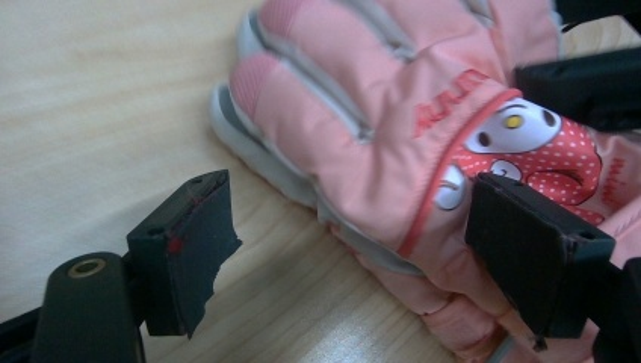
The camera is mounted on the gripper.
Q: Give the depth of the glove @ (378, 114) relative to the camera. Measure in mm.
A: Roughly 102 mm.
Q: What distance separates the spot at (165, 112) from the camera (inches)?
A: Roughly 5.3 in.
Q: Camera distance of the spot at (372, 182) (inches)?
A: Roughly 3.9 in.
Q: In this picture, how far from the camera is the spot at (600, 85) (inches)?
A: Roughly 3.4 in.
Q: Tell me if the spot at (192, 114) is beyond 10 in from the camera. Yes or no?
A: No.
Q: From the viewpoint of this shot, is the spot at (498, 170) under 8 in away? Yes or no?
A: Yes.
